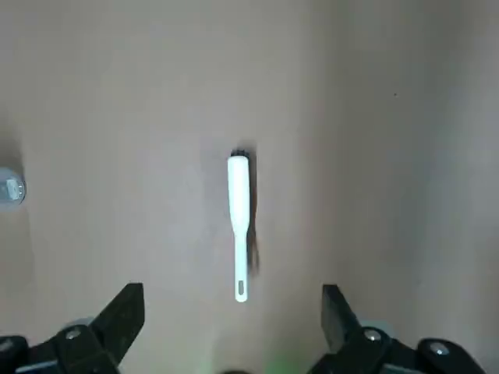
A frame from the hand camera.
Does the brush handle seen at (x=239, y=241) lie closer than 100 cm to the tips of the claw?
yes
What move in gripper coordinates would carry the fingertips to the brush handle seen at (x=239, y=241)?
2.0 cm left, then 9.9 cm down, then 41.8 cm forward
